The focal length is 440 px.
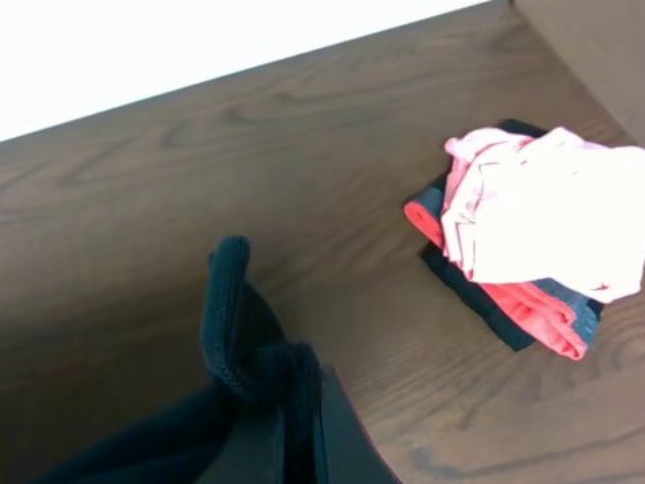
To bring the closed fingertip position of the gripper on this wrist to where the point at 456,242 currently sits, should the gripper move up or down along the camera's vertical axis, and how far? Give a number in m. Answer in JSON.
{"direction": "up", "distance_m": 0.034}

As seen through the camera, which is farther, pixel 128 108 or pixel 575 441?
pixel 128 108

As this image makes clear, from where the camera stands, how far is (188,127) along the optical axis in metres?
0.57

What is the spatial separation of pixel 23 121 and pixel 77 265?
0.24m

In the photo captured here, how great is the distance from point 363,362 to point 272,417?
377 mm

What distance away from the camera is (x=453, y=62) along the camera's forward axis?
0.61 m

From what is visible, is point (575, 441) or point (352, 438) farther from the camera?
point (575, 441)

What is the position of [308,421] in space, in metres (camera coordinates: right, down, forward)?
(-0.002, 0.031, 0.075)

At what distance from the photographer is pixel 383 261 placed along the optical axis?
1.579 feet

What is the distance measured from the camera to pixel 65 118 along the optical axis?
1.900 feet

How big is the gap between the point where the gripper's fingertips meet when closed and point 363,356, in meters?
0.35

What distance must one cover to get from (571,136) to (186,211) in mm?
439

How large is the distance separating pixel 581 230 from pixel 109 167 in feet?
1.78

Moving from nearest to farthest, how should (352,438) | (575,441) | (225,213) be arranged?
(352,438) < (575,441) < (225,213)

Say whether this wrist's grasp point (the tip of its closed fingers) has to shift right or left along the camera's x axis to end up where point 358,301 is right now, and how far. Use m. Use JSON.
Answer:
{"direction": "right", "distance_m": 0.042}

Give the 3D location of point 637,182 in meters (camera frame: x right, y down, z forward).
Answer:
(0.316, -0.060, 0.451)

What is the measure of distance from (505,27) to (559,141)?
259 millimetres

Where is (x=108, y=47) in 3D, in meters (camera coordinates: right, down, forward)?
(-0.263, -0.238, 0.518)

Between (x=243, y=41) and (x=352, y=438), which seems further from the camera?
(x=243, y=41)

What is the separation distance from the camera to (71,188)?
0.53 metres

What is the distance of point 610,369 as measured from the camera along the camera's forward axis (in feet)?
1.41

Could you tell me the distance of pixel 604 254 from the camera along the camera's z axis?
431mm

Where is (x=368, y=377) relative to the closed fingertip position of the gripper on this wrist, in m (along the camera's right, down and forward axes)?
(0.050, 0.097, 0.334)

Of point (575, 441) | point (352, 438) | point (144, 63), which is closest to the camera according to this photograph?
point (352, 438)

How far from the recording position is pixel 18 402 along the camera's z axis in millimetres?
421

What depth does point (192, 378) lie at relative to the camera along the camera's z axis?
1.410 feet
